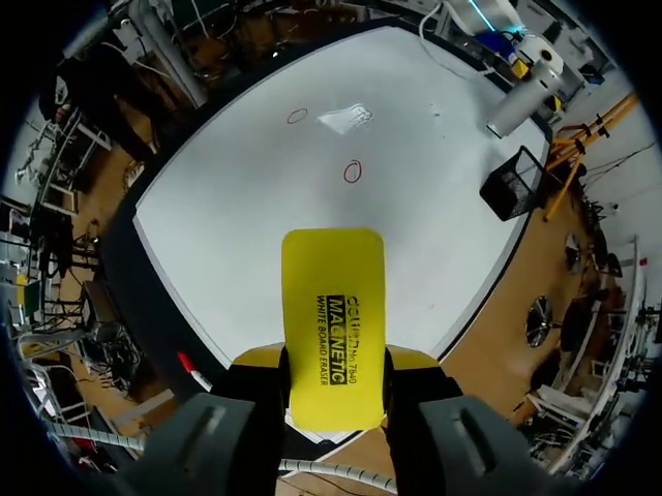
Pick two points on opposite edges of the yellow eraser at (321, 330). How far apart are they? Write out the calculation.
True span ≈ 4.2 cm
Opposite edges: (284, 330), (384, 330)
Span in the image = 384 - 284 = 100 px
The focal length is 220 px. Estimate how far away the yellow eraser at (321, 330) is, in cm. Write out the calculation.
Distance = focal length · true span / span in the image = 220 · 4.2 / 100 = 9.2 cm
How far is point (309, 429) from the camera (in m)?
0.08
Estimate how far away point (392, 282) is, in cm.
28.4
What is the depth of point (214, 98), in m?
0.34
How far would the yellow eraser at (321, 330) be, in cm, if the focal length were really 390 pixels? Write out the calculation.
Distance = focal length · true span / span in the image = 390 · 4.2 / 100 = 16.4 cm
